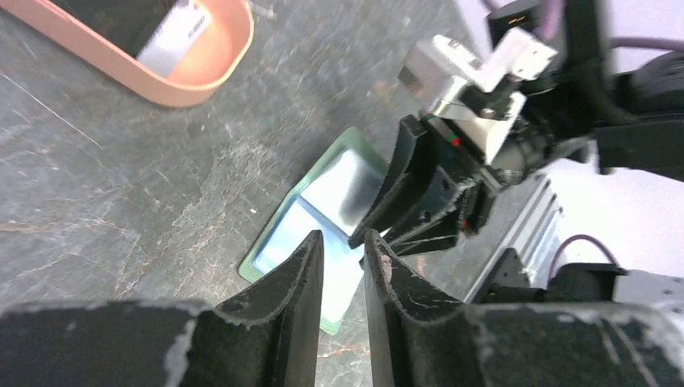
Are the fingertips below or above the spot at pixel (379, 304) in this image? Above
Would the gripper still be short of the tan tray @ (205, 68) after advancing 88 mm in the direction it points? Yep
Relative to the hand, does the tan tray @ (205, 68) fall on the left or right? Left
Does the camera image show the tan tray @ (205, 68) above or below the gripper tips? Above
